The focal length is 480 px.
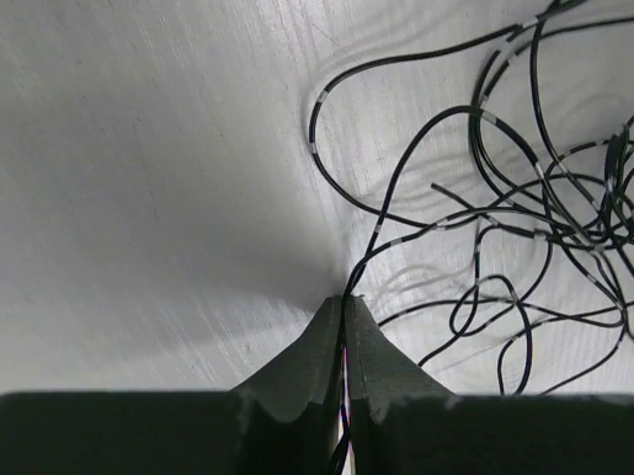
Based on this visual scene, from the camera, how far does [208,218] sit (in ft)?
0.404

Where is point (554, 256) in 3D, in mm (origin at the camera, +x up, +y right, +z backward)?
(-7, 82, -161)

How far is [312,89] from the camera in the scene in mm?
113

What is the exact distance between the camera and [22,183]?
0.355 ft

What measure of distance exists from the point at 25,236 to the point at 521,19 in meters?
0.129

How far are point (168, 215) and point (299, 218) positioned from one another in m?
0.033

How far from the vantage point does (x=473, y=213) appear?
14.3 centimetres

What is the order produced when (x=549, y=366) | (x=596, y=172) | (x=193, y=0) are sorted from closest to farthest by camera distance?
(x=193, y=0) < (x=596, y=172) < (x=549, y=366)

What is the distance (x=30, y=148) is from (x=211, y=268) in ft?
0.161

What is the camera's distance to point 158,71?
104 mm

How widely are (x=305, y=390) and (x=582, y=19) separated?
115 millimetres

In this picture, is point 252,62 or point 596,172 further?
point 596,172

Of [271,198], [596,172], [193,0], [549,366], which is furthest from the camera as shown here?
[549,366]

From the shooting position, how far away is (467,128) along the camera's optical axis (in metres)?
0.128

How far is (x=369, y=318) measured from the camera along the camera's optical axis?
0.121 metres

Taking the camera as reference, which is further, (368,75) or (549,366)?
(549,366)

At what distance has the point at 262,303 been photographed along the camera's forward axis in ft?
0.461

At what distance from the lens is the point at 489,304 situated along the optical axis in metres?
0.166

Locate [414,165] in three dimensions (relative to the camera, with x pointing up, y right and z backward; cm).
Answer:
(1.9, 2.6, -13.0)

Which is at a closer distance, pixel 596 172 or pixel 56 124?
pixel 56 124

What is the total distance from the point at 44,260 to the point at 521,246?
0.137 meters

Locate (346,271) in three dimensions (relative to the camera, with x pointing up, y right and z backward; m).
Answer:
(-0.010, 0.009, -0.142)
